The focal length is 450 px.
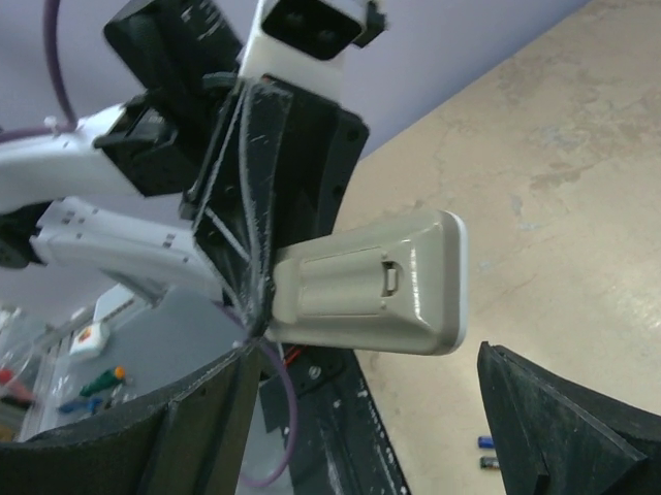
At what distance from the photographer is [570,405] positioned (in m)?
0.075

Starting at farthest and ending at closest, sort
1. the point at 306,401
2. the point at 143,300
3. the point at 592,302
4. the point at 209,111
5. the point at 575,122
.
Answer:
the point at 143,300
the point at 575,122
the point at 306,401
the point at 592,302
the point at 209,111

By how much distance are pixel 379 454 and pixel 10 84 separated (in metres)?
0.636

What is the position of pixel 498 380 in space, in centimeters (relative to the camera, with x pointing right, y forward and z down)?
(4.1, 10.6, 3.3)

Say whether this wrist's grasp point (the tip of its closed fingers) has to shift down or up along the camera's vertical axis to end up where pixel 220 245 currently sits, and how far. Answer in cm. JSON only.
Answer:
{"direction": "up", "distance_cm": 2.9}

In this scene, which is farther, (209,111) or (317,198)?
(209,111)

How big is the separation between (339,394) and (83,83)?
0.521m

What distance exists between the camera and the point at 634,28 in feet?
1.967

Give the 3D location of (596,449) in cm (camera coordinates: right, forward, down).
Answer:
(3.6, 5.7, 2.8)

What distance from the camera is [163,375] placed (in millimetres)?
685

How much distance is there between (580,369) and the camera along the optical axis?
375mm

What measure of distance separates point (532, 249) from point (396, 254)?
0.384 m

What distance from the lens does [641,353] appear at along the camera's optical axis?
0.355 metres

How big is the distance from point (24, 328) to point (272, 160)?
3.729 ft

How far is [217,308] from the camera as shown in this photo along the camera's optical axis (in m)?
0.716

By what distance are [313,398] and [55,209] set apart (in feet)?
1.111

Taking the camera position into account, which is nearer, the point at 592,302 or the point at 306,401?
the point at 592,302

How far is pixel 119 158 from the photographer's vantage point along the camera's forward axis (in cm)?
34.7

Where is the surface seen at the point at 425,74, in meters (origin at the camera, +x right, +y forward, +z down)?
(0.158, 0.736, -0.288)

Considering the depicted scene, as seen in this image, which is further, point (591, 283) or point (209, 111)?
point (591, 283)

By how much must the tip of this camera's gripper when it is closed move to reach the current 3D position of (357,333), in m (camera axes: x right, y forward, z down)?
(-0.003, 0.016, 0.003)

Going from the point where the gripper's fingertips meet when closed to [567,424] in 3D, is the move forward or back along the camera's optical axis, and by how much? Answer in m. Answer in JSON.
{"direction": "back", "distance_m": 0.079}

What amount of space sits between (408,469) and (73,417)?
0.570 meters

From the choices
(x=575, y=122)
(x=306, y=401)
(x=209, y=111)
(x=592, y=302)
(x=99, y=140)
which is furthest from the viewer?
(x=575, y=122)

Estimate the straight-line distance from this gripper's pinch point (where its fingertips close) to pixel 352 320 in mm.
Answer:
18

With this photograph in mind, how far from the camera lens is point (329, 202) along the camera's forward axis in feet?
0.815

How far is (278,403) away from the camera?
21.03 inches
